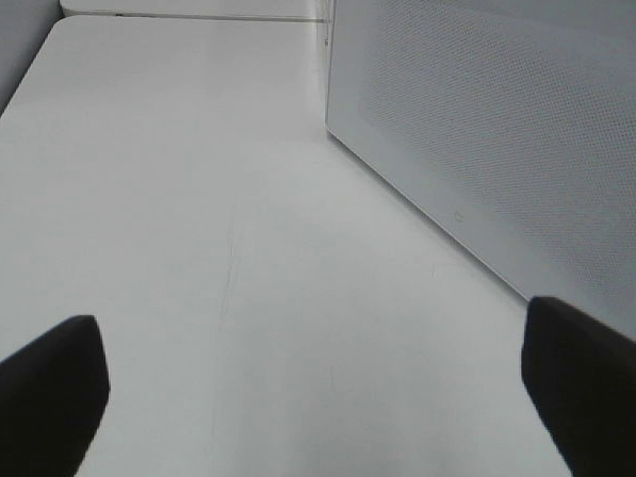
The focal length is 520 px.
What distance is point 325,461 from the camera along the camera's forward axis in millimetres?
358

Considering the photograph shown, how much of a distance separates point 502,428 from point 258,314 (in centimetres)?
19.7

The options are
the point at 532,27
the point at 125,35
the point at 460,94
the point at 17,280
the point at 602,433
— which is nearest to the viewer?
the point at 602,433

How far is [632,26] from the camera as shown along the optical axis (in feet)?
0.883

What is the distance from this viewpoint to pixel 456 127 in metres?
0.403

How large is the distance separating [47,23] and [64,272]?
0.436 metres

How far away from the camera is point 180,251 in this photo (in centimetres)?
46.6

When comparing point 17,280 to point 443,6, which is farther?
point 17,280

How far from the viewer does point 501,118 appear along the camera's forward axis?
14.36 inches

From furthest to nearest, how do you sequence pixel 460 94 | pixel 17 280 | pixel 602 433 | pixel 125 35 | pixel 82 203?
pixel 125 35 → pixel 82 203 → pixel 17 280 → pixel 460 94 → pixel 602 433

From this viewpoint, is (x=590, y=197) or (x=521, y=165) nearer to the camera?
(x=590, y=197)

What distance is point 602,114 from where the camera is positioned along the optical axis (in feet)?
0.998

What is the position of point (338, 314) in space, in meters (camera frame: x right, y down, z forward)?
(0.016, 0.062, 0.429)

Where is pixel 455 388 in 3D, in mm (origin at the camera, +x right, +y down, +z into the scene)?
(101, 109, 393)

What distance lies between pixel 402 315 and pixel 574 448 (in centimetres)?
32.6

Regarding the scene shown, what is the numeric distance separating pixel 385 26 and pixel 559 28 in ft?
0.497

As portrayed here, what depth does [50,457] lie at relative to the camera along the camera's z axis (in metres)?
0.100

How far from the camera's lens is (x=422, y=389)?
0.391 metres

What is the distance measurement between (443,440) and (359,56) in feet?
1.039

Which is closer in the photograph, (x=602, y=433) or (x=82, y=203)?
(x=602, y=433)

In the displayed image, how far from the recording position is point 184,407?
38.0cm

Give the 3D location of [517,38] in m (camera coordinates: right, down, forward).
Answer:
(0.125, -0.125, 0.326)

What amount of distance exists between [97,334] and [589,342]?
10.0 centimetres
